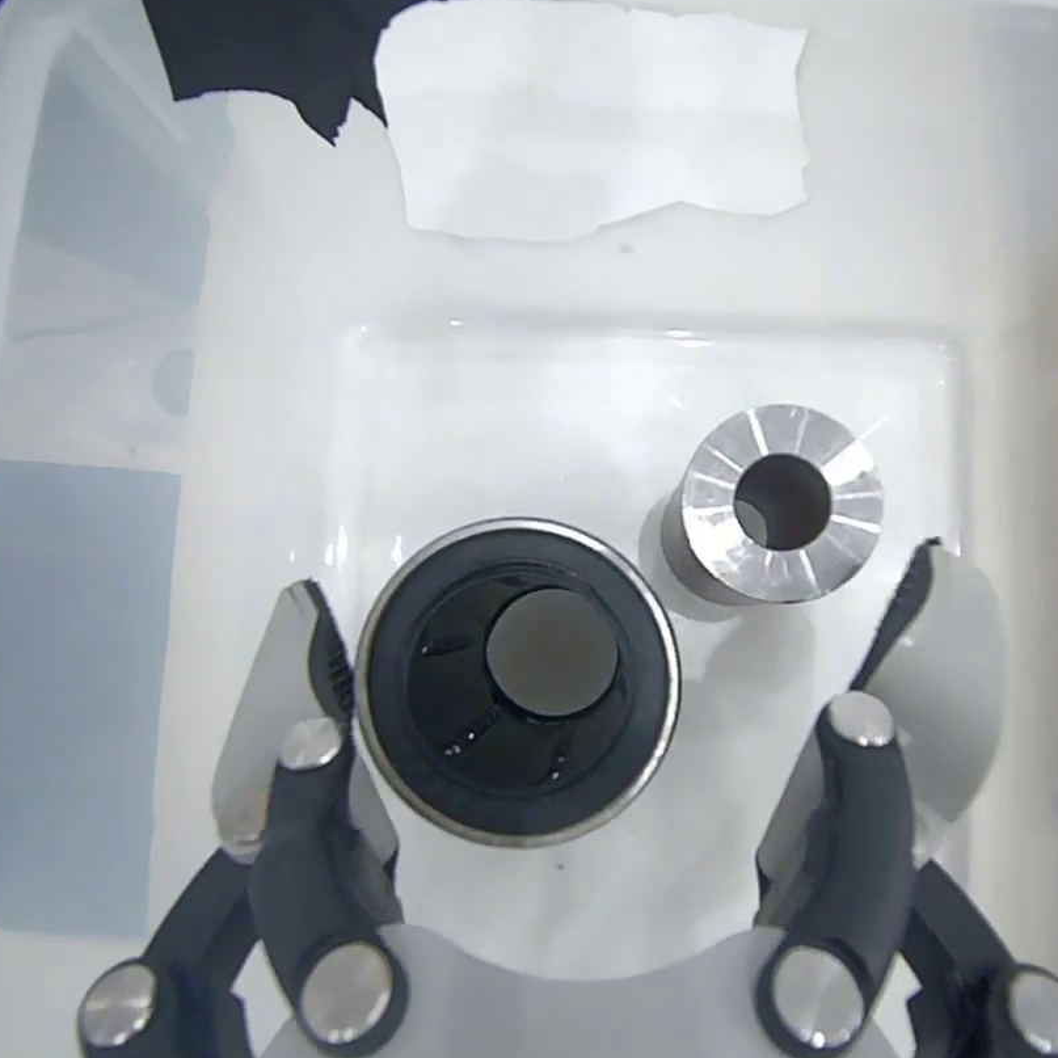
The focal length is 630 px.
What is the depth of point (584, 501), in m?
0.169
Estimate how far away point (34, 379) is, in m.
0.084
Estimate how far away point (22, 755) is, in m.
0.084
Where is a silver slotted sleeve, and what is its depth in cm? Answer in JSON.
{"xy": [713, 515], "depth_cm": 11.9}
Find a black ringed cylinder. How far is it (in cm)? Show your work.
Pixel: (447, 698)
Edges: (518, 519), (518, 847)
Size in pixels = 847 − 519 = 328 px
Real size ≈ 5.1 cm
Distance from the camera = focal length × real size ÷ size in pixels = 630 × 5.1 ÷ 328 = 9.8 cm
